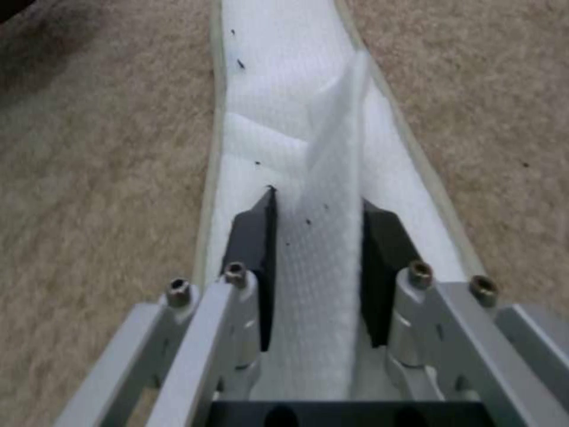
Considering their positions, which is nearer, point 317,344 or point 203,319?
point 203,319

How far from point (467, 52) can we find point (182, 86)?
175 millimetres

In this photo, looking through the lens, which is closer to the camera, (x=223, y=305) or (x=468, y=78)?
(x=223, y=305)

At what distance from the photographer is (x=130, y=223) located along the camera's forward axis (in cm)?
14.0

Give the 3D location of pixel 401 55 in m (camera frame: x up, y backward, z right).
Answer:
(0.071, -0.167, 0.070)

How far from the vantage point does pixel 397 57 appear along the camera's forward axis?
6.55 inches

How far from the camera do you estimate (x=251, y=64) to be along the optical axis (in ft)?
0.543

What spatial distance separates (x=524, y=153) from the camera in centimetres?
13.3

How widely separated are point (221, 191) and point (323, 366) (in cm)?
7.7

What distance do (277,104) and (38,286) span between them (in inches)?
5.18

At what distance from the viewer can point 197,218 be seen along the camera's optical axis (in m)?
0.138

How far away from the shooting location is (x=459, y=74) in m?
0.158

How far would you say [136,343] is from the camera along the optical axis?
62 millimetres

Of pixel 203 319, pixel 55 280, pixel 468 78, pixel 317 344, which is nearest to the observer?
pixel 203 319

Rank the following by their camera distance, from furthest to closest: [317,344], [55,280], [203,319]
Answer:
[55,280] → [317,344] → [203,319]

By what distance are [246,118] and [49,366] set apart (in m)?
0.119

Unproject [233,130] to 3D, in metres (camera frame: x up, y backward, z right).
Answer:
(0.032, -0.148, -0.027)

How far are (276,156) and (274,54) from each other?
5.6cm

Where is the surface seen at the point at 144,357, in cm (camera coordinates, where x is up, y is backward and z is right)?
(-2.4, -6.2, -3.1)

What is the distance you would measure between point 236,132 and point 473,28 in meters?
0.155

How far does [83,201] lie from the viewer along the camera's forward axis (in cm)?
14.8

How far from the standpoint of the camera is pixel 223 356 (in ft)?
0.215
